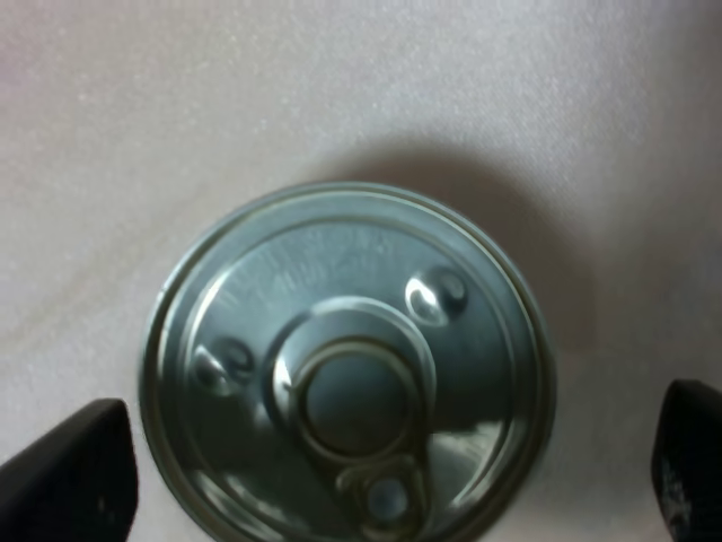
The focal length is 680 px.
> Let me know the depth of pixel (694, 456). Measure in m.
0.116 metres
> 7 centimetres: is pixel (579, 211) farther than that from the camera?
yes
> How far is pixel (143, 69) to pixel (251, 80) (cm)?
2.2 centimetres
